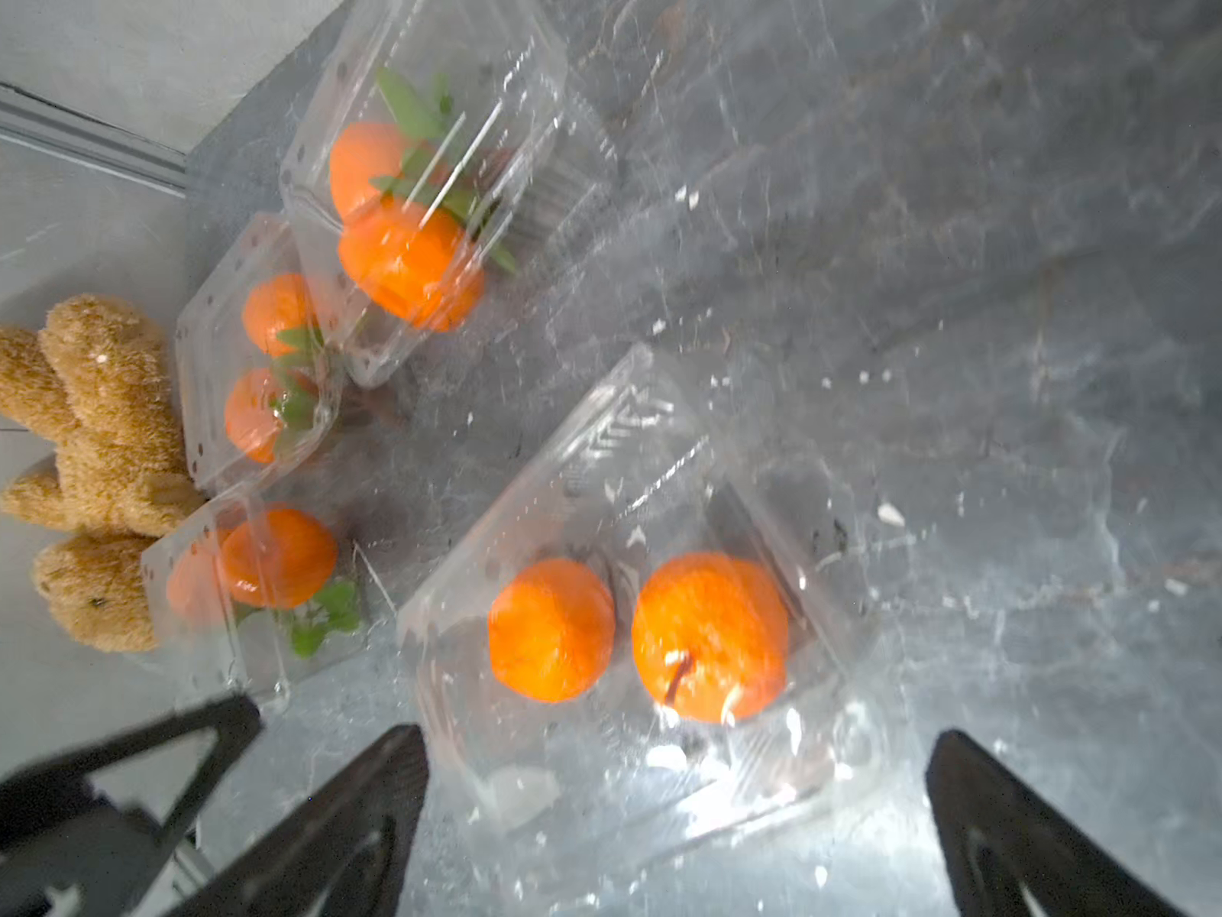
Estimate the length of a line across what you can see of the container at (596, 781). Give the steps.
Physical size ≈ 18.9 cm
Edges: (495, 502), (731, 838)
Size in pixels = √((731 − 495)² + (838 − 502)²) = 411 px
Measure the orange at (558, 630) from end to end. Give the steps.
Physical size ≈ 5.5 cm
Edges: (489, 630), (614, 630)
Size in pixels = 614 − 489 = 125 px
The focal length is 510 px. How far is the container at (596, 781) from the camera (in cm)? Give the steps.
Distance from the camera = focal length × physical size ÷ size in pixels = 510 × 18.9 ÷ 411 = 23.5 cm
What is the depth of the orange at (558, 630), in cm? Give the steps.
Distance from the camera = focal length × physical size ÷ size in pixels = 510 × 5.5 ÷ 125 = 22.4 cm
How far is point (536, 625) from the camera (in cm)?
21.5
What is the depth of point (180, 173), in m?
0.564
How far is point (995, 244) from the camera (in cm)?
16.3
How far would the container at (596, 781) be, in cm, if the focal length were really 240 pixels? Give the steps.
Distance from the camera = focal length × physical size ÷ size in pixels = 240 × 18.9 ÷ 411 = 11.0 cm
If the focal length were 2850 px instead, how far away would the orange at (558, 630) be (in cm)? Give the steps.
Distance from the camera = focal length × physical size ÷ size in pixels = 2850 × 5.5 ÷ 125 = 125.4 cm
